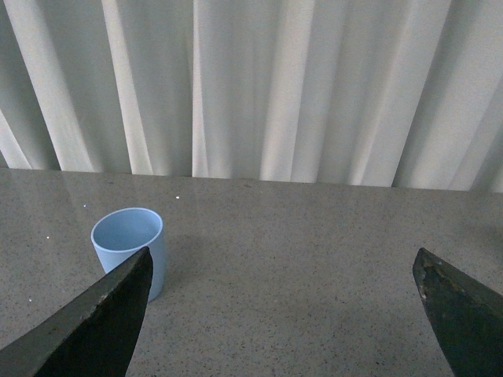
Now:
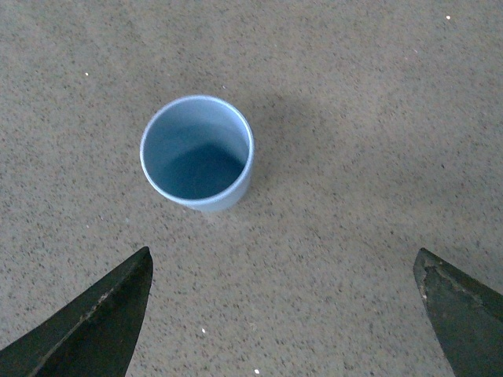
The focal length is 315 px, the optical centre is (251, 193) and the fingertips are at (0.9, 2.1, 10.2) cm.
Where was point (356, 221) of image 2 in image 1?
[248, 297]
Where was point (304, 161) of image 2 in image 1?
[206, 267]
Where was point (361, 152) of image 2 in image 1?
[245, 258]
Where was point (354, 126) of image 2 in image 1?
[239, 245]
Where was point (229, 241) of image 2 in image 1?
[149, 326]
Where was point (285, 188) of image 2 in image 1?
[194, 285]
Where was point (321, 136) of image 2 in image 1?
[217, 253]
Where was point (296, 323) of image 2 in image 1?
out of view
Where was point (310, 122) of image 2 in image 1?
[209, 246]
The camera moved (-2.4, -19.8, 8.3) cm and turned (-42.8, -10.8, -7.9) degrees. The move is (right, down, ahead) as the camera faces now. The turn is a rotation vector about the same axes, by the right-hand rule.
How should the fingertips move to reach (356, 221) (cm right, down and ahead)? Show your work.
In image 1: (248, 297)
Lens distortion: small
Corrected for the turn = (248, 297) rotated by (42.8, 10.8, 7.9) degrees = (314, 52)
Disparity in y = 52 - 221 = -169 px
Pixels from centre = 52 - 193 = -141 px
Depth = (focal length · move down - pixels from centre · move ahead) / disparity = (315 · (-19.8) - (-141) · 8.3) / (-169) = (-6237 - (-1170.3)) / (-169) = -5066.7 / (-169) = 30.0 cm
Right of the camera = (x - centre x) · depth / focal length = (356 - 251) · 30.0 / 315 = 10.0 cm
Down from the camera = (y - centre y) · depth / focal length = (221 - 193) · 30.0 / 315 = 2.7 cm
From the fingertips = (right, down, depth) - fingertips = (10.0, 2.7, 30.0) - (0.9, 2.1, 10.2) = (9.1, 0.6, 19.8) cm
Between the fingers? no
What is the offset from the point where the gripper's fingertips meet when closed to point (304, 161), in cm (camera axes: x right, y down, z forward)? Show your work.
In image 1: (206, 267)
Lens distortion: small
Corrected for the turn = (206, 267) rotated by (42.8, 10.8, 7.9) degrees = (274, 11)
Disparity in y = 11 - 161 = -150 px
Pixels from centre = 11 - 193 = -182 px
Depth = (focal length · move down - pixels from centre · move ahead) / disparity = (315 · (-19.8) - (-182) · 8.3) / (-150) = (-6237 - (-1510.6)) / (-150) = -4726.4 / (-150) = 31.5 cm
Right of the camera = (x - centre x) · depth / focal length = (304 - 251) · 31.5 / 315 = 5.3 cm
Down from the camera = (y - centre y) · depth / focal length = (161 - 193) · 31.5 / 315 = -3.2 cm
From the fingertips = (right, down, depth) - fingertips = (5.3, -3.2, 31.5) - (0.9, 2.1, 10.2) = (4.4, -5.3, 21.3) cm
Between the fingers? no
